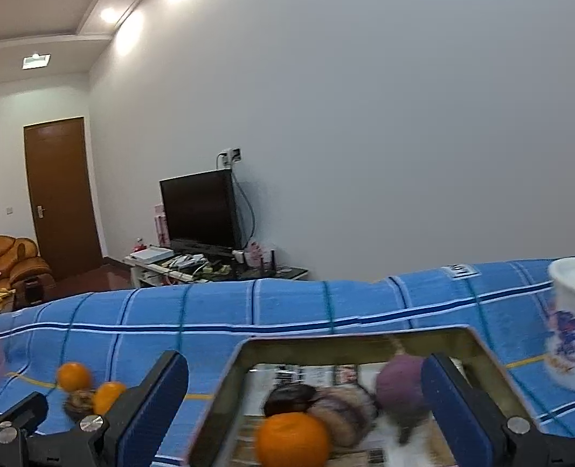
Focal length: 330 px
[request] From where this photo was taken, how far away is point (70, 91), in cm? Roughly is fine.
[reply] 350 centimetres
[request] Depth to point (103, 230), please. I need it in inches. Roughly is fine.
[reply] 156 inches
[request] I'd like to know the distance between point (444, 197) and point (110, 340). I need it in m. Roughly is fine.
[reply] 1.16 metres
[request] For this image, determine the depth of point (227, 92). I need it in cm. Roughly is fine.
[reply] 181 centimetres
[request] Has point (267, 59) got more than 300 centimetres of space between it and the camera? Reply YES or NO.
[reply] NO
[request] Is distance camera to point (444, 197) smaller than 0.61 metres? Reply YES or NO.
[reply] NO
